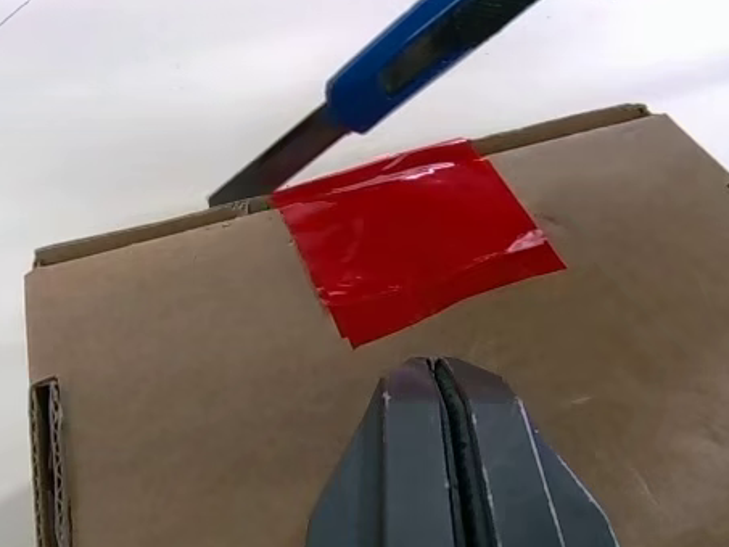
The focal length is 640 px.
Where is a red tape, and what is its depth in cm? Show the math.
Pixel: (401, 235)
Edge pixels: (309, 272), (512, 195)
Span in pixels = √((512 − 309)² + (272 − 195)²) = 217 px
Real span ≈ 4.5 cm
Depth = focal length × real span ÷ span in pixels = 640 × 4.5 ÷ 217 = 13.3 cm
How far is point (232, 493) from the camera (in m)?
0.096
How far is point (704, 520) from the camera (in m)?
0.096
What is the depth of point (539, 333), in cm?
11.1
